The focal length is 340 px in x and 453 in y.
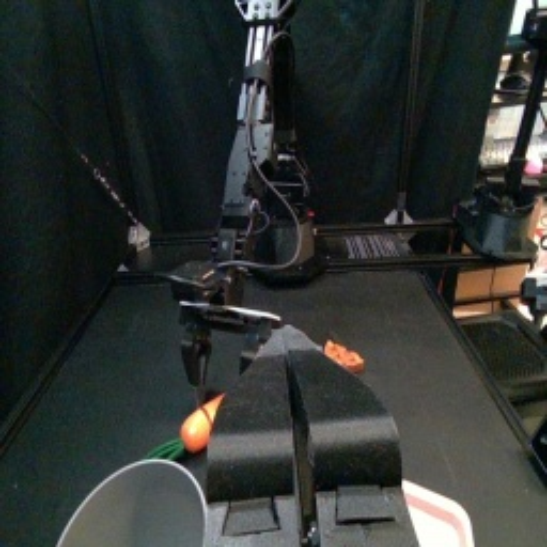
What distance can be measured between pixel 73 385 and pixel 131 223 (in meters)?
0.490

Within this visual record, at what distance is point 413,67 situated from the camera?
0.919m

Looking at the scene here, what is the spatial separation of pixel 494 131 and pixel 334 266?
115.7cm

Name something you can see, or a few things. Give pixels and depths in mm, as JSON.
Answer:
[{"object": "cup", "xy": [129, 505], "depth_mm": 357}, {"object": "carrot", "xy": [204, 424], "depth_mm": 494}]

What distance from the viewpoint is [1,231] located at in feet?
2.041

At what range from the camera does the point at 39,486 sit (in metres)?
0.486

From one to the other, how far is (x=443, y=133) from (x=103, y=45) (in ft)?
3.206

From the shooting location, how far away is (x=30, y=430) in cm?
56.3

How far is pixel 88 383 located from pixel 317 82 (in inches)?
31.84

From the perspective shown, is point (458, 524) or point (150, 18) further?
point (150, 18)

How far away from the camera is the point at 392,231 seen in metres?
1.004

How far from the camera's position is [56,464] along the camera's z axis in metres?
0.509

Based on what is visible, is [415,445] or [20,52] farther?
[20,52]

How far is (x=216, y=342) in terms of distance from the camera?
27.28 inches

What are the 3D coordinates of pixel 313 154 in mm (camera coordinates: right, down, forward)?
(120, -270, 1016)

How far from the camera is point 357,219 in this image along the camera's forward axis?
1.076 m

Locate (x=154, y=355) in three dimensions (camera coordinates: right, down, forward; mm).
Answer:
(-242, 126, 681)

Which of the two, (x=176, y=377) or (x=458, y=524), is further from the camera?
(x=176, y=377)
